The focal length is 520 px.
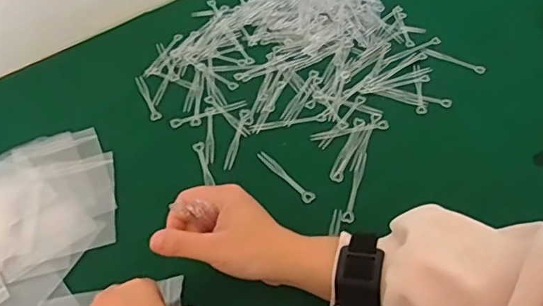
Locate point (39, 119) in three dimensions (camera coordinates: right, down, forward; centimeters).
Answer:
(-25.5, -3.9, 65.9)

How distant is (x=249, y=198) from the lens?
1.488 ft

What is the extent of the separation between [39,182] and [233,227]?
25.1cm

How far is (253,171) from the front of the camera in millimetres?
554

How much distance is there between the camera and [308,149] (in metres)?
0.56

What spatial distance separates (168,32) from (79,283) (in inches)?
14.20

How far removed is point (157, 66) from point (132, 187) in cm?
18.8

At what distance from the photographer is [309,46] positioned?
66.8cm

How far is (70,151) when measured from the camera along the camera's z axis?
607mm

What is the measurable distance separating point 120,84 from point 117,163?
13.0cm

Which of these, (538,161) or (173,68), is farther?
(173,68)

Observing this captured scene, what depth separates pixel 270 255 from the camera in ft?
1.41

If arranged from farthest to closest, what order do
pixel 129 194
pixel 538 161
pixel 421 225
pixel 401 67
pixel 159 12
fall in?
1. pixel 159 12
2. pixel 401 67
3. pixel 129 194
4. pixel 538 161
5. pixel 421 225

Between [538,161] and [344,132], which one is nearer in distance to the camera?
[538,161]

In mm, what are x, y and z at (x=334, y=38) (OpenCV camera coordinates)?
(83, -148, 669)

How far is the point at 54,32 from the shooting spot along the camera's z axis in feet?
2.38

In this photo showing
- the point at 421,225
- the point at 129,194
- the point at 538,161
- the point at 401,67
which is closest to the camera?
the point at 421,225

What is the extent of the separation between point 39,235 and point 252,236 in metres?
0.23

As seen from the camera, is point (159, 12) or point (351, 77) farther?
point (159, 12)

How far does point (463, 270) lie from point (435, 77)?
0.30m

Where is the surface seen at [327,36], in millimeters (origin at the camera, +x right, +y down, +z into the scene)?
(74, -152, 674)

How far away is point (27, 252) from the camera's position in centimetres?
53.5

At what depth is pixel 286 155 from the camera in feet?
1.84
